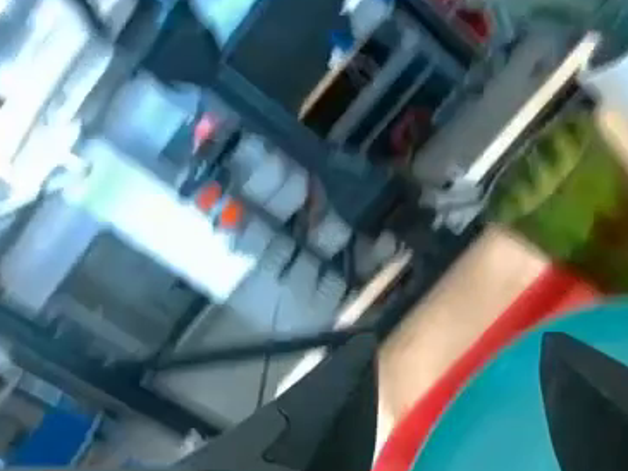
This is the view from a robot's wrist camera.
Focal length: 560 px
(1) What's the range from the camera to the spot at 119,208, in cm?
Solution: 469 cm
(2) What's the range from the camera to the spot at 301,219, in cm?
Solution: 274 cm
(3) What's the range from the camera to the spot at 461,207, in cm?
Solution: 62 cm
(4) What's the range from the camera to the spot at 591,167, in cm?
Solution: 31 cm
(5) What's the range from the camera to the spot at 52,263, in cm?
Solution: 470 cm
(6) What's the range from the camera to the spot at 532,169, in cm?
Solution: 35 cm
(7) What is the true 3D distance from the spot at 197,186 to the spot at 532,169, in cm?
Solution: 237 cm
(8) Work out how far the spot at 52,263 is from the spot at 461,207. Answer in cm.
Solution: 463 cm
